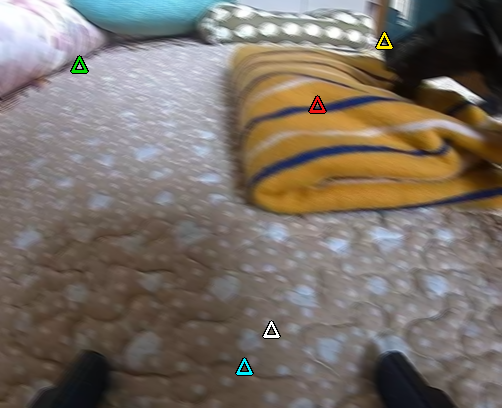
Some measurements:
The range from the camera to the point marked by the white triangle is one hundred seven millimetres.
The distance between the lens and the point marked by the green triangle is five hundred fifty-two millimetres.
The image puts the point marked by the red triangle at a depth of one hundred seventy-nine millimetres.
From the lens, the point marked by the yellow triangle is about two thousand five hundred forty-five millimetres away.
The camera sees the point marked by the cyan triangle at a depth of ninety-five millimetres.
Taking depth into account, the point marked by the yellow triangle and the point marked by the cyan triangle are three thousand two hundred three millimetres apart.
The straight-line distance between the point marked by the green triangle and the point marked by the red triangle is five hundred ninety millimetres.
